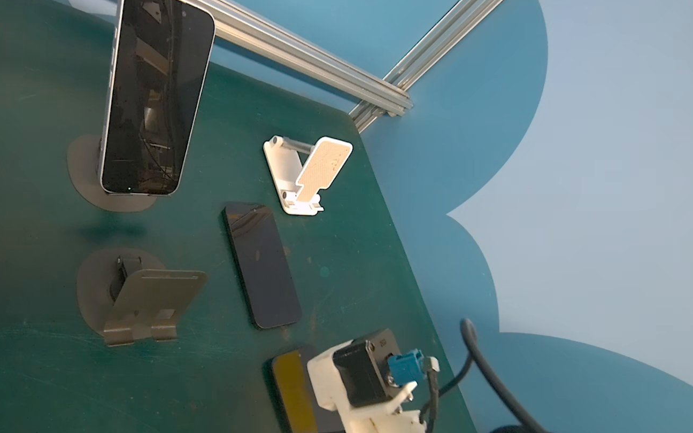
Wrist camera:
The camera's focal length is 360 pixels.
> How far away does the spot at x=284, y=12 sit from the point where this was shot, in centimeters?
approx. 52.5 centimeters
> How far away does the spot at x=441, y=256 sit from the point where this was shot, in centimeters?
approx. 67.2 centimeters
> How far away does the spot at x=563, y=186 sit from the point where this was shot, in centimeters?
approx. 58.5 centimeters
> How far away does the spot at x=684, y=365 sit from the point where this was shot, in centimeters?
approx. 49.5 centimeters
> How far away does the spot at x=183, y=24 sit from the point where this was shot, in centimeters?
approx. 26.1 centimeters
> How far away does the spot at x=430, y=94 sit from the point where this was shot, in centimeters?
approx. 70.8 centimeters
